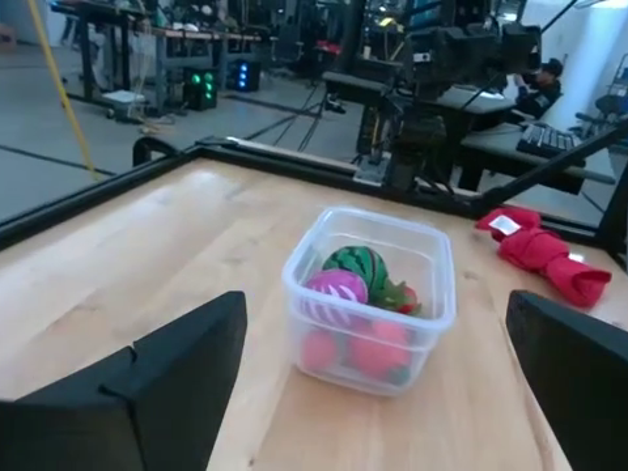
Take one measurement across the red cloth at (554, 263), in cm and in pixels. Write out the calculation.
Physical size: about 18.8 cm
Edge pixels: (492, 212), (598, 299)
Apparent size = sqrt((598 - 492)^2 + (299 - 212)^2) = 137 px
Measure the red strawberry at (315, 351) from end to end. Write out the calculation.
Physical size: about 2.8 cm
Edge pixels: (301, 351), (338, 351)
Apparent size = 338 - 301 = 37 px
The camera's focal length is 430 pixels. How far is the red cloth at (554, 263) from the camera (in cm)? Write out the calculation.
Distance from the camera = focal length * physical size / apparent size = 430 * 18.8 / 137 = 59.0 cm
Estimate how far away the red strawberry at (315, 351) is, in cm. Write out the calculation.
Distance from the camera = focal length * physical size / apparent size = 430 * 2.8 / 37 = 32.5 cm
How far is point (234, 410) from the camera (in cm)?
28.3
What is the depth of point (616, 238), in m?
0.687
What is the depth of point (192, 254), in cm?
45.0
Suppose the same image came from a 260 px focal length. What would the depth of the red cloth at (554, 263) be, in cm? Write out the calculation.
Distance from the camera = focal length * physical size / apparent size = 260 * 18.8 / 137 = 35.7 cm
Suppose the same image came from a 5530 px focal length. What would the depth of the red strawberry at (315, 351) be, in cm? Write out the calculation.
Distance from the camera = focal length * physical size / apparent size = 5530 * 2.8 / 37 = 418.5 cm
